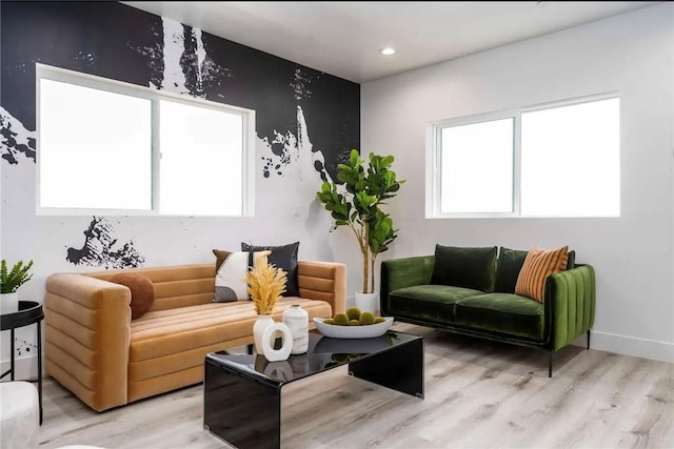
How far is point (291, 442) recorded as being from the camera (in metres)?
1.91

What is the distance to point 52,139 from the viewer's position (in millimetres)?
2828

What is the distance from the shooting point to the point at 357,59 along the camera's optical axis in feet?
3.80

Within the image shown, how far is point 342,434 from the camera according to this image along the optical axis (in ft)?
6.47

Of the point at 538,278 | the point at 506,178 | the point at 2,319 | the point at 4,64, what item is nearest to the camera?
the point at 2,319

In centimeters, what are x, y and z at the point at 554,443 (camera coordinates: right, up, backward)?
(92, -93, -189)

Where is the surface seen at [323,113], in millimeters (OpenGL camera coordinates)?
(-133, 1130, -4500)

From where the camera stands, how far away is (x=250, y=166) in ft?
12.8

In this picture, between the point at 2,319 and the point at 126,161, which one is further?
the point at 126,161

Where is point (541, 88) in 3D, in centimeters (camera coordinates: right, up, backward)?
(163, 108, -354)

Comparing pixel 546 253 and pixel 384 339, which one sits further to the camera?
pixel 546 253

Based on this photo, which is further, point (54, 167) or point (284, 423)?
point (54, 167)

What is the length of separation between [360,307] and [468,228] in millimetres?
1244

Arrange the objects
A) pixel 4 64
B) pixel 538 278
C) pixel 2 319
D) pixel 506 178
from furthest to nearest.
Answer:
1. pixel 506 178
2. pixel 538 278
3. pixel 4 64
4. pixel 2 319

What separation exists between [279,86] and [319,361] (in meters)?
2.86

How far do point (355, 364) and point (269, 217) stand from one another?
1755mm

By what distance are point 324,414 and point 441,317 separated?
4.53 ft

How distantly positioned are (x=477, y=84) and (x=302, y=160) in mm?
1728

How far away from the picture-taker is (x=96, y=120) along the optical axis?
304cm

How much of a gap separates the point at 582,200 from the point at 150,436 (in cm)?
325

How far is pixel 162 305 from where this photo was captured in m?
2.97

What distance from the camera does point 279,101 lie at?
410 cm

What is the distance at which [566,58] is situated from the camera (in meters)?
3.33
